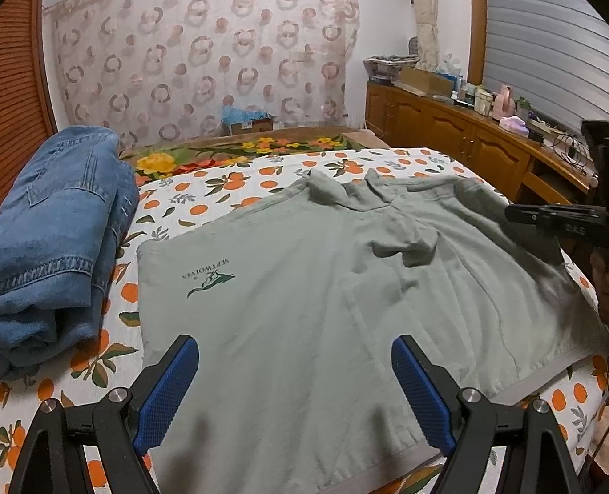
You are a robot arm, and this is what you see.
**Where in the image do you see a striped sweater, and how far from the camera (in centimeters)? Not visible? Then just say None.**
None

**How far is the spot at pixel x=178, y=479 from where the picture was taken? [centimeters]**
9.3 centimeters

**Q: distance between the spot at pixel x=180, y=152 and the spot at pixel x=483, y=360? [centimeters]**
129.9 centimeters

